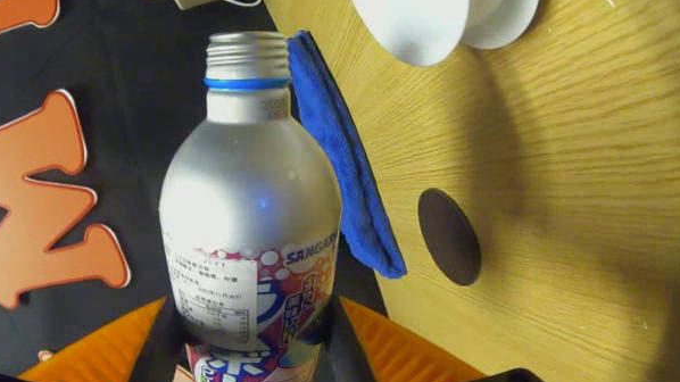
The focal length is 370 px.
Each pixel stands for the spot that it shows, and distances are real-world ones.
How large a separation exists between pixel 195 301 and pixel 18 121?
58.5 centimetres

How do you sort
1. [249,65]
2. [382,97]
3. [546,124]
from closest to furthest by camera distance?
[249,65], [546,124], [382,97]

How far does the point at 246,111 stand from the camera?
0.312 ft

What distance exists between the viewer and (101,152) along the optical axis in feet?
1.514

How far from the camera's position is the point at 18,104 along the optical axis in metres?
0.409

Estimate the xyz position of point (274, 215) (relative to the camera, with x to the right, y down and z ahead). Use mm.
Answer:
(-17, 7, 92)

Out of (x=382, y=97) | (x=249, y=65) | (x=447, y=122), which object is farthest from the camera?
(x=382, y=97)

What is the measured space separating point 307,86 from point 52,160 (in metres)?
0.411

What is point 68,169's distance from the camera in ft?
1.437

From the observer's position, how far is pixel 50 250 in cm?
43.4

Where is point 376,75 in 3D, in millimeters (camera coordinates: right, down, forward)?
(37, -114, 309)

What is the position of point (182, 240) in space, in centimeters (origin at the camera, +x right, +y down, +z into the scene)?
(-4.3, 1.6, 9.3)

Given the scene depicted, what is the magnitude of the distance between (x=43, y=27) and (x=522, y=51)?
2.320 ft

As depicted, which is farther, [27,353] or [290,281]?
[27,353]

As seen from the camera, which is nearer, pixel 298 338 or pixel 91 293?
pixel 298 338

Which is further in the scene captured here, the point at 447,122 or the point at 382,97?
the point at 382,97

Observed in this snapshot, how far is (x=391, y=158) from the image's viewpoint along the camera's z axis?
1.126 feet

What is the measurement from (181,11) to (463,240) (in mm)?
591

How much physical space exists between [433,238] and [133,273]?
435mm

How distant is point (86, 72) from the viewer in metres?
0.456

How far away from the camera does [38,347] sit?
0.446 metres

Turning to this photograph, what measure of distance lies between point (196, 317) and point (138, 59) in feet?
1.824

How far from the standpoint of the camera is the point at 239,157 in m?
0.093
